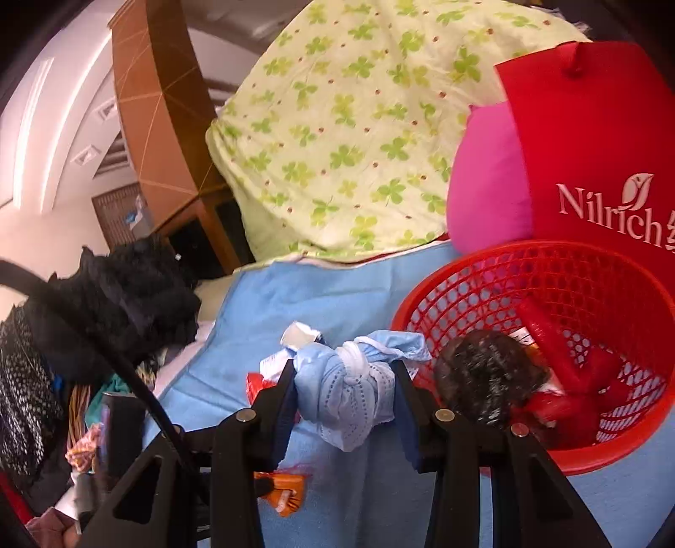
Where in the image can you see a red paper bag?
[591, 148]

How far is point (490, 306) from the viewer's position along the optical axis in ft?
0.836

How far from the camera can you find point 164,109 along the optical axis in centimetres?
70.4

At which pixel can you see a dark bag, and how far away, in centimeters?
(485,380), 17.4 centimeters

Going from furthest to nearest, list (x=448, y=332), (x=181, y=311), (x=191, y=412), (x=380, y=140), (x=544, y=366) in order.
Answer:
(x=380, y=140) > (x=181, y=311) > (x=191, y=412) > (x=448, y=332) > (x=544, y=366)

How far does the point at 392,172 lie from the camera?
2.704 feet

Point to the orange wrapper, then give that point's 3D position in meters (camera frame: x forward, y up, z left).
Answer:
(283, 493), at (0.198, -0.194, 0.058)

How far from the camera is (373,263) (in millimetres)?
709

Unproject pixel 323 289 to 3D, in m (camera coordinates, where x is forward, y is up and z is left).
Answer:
(0.671, 0.021, 0.050)

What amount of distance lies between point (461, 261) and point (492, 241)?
164 mm

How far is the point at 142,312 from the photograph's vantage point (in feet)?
1.805

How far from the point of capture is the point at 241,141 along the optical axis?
0.920 meters

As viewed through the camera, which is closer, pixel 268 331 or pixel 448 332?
pixel 448 332

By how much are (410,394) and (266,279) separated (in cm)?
67.4

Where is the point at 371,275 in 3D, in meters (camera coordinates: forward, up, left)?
(0.626, 0.052, -0.071)

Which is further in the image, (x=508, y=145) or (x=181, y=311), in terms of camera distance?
(x=181, y=311)

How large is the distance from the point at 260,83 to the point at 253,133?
252 millimetres

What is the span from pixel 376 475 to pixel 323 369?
0.177 metres

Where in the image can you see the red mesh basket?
(527, 249)

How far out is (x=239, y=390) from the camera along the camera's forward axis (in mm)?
413

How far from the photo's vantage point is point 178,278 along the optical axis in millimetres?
868
